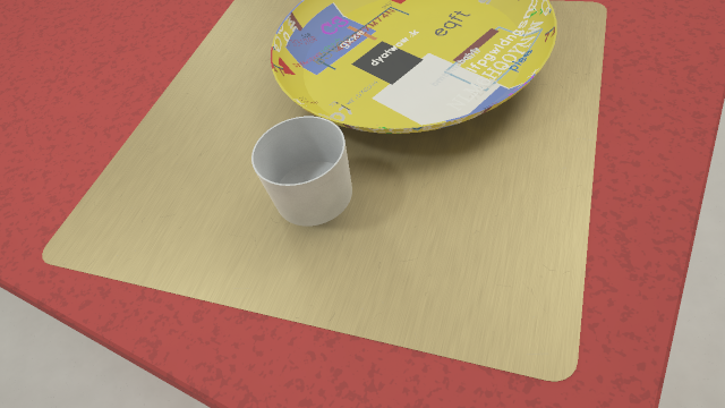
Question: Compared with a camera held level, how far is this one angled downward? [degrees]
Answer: 50

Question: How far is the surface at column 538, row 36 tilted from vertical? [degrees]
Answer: 44

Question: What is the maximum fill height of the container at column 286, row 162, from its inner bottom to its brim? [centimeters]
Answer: 3.9

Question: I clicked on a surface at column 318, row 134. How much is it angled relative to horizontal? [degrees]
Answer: 86

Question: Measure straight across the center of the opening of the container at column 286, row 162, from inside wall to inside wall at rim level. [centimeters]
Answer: 5.6

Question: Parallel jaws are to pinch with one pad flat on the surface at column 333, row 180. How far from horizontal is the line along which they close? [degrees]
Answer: 4

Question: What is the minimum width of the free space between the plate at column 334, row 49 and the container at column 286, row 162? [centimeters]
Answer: 1.3

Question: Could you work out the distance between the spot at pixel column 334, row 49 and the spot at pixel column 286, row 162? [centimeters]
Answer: 13.4

